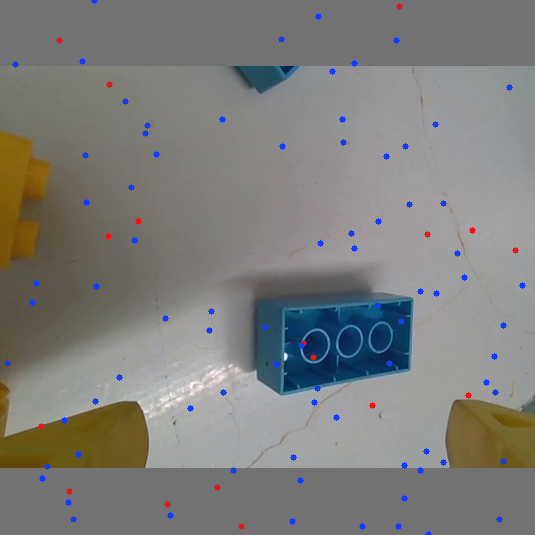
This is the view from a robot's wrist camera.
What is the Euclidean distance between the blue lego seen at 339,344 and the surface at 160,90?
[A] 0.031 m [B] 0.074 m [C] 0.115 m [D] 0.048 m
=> [C] 0.115 m
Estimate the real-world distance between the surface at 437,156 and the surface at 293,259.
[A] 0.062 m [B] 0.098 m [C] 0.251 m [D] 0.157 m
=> [B] 0.098 m
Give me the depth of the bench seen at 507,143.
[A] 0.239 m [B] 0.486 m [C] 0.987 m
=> [A] 0.239 m
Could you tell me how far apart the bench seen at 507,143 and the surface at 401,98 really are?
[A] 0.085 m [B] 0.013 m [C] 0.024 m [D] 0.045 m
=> [A] 0.085 m
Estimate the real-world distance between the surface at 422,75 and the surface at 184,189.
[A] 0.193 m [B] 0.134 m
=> [B] 0.134 m
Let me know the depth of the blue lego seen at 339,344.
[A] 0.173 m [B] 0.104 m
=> [A] 0.173 m
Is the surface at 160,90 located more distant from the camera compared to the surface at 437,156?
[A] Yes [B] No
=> [B] No
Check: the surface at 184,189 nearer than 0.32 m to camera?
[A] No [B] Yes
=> [B] Yes
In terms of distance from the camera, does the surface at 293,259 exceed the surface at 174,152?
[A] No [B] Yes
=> [B] Yes
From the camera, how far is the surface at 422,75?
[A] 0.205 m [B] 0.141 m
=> [A] 0.205 m
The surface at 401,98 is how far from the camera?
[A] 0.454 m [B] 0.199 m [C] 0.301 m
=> [B] 0.199 m
